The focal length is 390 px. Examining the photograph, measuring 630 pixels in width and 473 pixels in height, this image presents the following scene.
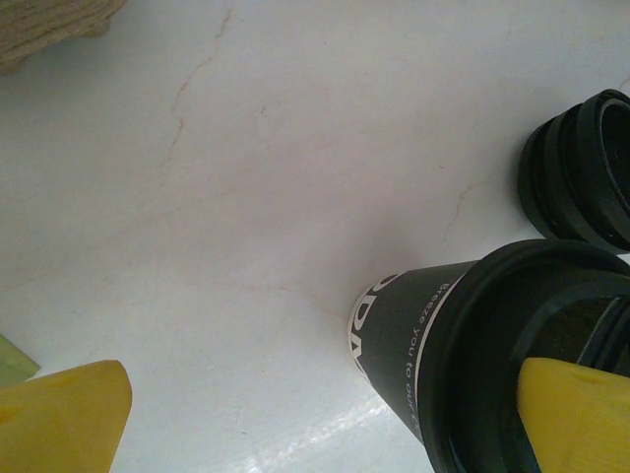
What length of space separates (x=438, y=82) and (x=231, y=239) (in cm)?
15.5

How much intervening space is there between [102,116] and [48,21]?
5.7 cm

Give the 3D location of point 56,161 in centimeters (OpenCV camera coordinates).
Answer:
(-12.1, -3.5, 17.9)

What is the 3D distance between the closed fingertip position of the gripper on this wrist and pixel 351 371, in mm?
121

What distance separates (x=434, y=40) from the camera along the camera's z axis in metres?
0.234

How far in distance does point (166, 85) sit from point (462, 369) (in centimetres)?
18.3

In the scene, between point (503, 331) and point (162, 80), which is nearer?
point (503, 331)

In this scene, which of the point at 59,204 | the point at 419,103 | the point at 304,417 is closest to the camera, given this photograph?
the point at 59,204

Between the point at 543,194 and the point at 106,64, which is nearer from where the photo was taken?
the point at 106,64

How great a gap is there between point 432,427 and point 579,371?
39mm

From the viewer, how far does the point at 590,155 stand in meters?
0.188

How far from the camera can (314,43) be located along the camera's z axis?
0.704ft

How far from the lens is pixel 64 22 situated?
0.135 metres

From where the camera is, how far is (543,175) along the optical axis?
0.692 ft

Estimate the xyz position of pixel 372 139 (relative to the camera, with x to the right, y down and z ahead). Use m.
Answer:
(0.032, -0.055, 0.220)

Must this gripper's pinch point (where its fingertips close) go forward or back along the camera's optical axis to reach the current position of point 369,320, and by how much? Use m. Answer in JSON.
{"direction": "forward", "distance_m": 0.080}

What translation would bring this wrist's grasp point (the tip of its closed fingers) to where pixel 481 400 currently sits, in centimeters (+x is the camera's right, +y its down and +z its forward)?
(4.0, 0.6, 0.1)

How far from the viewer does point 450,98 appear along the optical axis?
0.769 feet

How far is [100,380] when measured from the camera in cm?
8.4

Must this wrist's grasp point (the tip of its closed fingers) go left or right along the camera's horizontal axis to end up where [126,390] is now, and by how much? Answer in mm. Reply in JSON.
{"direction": "left", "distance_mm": 49}

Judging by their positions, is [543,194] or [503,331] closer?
[503,331]

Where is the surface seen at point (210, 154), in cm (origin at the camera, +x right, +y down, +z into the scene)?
(-5.4, -4.1, 19.6)

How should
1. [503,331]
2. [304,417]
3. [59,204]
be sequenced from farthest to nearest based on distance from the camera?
[304,417] → [59,204] → [503,331]

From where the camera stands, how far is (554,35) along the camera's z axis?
25.8 centimetres

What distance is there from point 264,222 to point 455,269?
0.102 meters

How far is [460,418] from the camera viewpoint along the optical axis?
0.327 ft

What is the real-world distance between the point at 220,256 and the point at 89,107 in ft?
0.310
